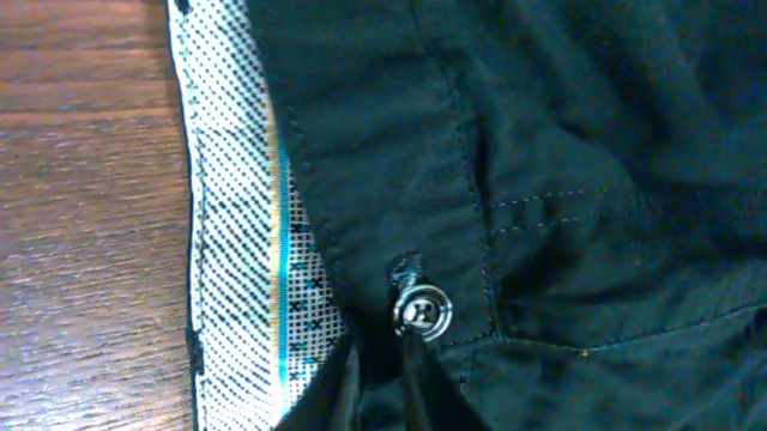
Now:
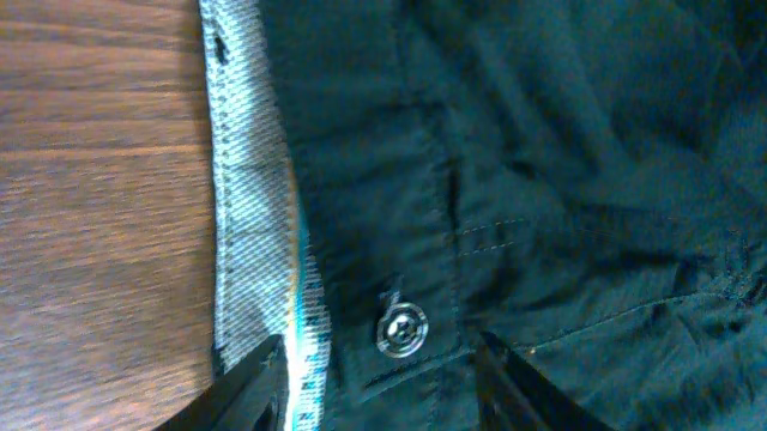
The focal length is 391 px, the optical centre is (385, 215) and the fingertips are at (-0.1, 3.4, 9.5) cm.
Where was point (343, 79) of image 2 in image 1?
[338, 27]
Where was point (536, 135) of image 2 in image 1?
[586, 88]
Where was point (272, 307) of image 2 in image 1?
[252, 288]
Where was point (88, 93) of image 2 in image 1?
[47, 53]
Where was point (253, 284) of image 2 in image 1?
[229, 262]
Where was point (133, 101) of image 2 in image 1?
[96, 60]
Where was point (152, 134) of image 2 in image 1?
[119, 96]
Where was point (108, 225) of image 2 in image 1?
[76, 195]
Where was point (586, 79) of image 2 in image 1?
[664, 13]
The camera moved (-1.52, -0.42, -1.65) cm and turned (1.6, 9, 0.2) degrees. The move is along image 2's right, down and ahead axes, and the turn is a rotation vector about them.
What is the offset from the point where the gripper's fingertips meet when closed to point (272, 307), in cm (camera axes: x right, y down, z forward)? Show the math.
Same point in image 1: (252, 288)
Lens distortion: small
Corrected for the turn = (252, 288) rotated by (-1.6, -9, -0.2) degrees = (178, 306)
Shift in x = 178 - 272 = -94 px
Pixels from centre = 178 - 385 = -207 px
Depth = (focal length × move right - pixels from centre × move ahead) / shift = (391 × (-1.52) - (-207) × (-1.65)) / (-94) = (-594.32 - 341.55) / (-94) = -935.87 / (-94) = 10.0 cm
Right of the camera = (x - centre x) × depth / focal length = (272 - 385) × 10.0 / 391 = -2.9 cm
Down from the camera = (y - centre y) × depth / focal length = (307 - 215) × 10.0 / 391 = 2.4 cm
Offset = (right, down, depth) - fingertips = (-2.9, 2.4, 10.0) - (-0.1, 3.4, 9.5) = (-2.8, -1.0, 0.5) cm
Between the fingers? maybe
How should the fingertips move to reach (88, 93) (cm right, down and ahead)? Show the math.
Same point in image 1: (47, 53)
Lens distortion: small
Corrected for the turn = (47, 53) rotated by (-1.6, -9, -0.2) degrees = (-73, 41)
Shift in x = -73 - 88 = -161 px
Pixels from centre = -73 - 385 = -458 px
Depth = (focal length × move right - pixels from centre × move ahead) / shift = (391 × (-1.52) - (-458) × (-1.65)) / (-161) = (-594.32 - 755.7) / (-161) = -1350.02 / (-161) = 8.4 cm
Right of the camera ≈ -6.5 cm
Down from the camera ≈ -2.7 cm
Offset = (right, down, depth) - fingertips = (-6.5, -2.7, 8.4) - (-0.1, 3.4, 9.5) = (-6.4, -6.1, -1.1) cm
Between the fingers? no
